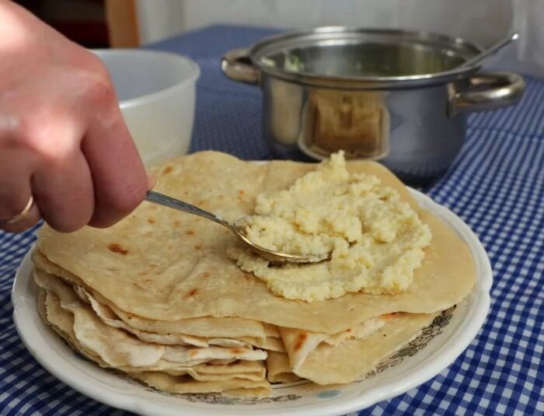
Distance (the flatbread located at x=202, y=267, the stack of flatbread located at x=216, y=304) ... 0.045 metres
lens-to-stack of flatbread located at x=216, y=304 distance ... 0.530 metres
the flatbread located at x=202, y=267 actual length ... 0.258 metres
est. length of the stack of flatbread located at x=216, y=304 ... 0.239 metres
